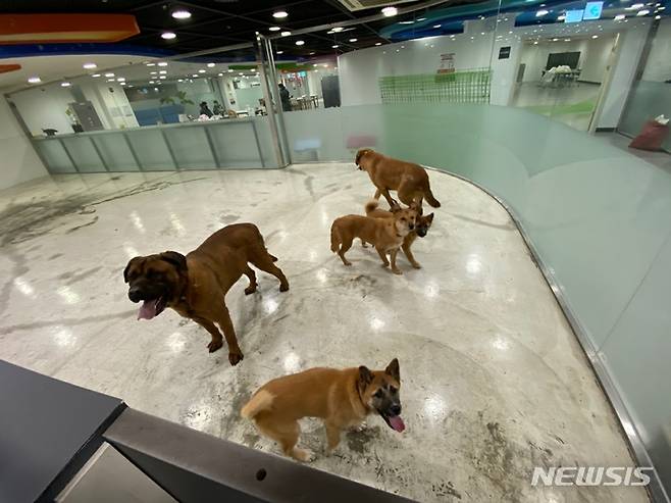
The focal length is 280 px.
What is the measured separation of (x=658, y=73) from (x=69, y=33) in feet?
20.6

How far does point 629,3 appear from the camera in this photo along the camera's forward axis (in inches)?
72.6

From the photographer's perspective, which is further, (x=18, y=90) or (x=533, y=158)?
(x=18, y=90)

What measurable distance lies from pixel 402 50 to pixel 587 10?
3715 millimetres

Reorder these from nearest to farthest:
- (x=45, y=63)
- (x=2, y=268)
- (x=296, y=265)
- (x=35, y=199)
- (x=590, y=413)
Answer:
1. (x=590, y=413)
2. (x=296, y=265)
3. (x=2, y=268)
4. (x=45, y=63)
5. (x=35, y=199)

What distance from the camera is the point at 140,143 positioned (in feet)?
25.3

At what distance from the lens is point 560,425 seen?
1.58 metres

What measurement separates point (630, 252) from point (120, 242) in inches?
217

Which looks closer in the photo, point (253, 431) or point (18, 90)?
point (253, 431)

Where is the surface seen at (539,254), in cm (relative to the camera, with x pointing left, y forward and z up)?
(-203, 283, -3)

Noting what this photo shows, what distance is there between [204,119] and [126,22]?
2699 millimetres

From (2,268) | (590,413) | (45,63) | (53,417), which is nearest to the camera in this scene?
(53,417)

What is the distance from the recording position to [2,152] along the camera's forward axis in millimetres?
8523

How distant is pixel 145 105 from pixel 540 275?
9.25 m

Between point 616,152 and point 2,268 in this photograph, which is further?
point 2,268

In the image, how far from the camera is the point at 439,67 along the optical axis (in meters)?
4.95

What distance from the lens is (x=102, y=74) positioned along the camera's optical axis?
740 centimetres

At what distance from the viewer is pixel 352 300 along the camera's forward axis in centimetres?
257

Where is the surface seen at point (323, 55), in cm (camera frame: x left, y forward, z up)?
(41, 989, 680)

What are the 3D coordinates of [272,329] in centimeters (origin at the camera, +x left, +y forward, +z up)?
(52, 236, -64)

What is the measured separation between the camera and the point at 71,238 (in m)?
4.55

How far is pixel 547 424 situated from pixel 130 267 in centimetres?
249

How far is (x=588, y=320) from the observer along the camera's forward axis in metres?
2.02
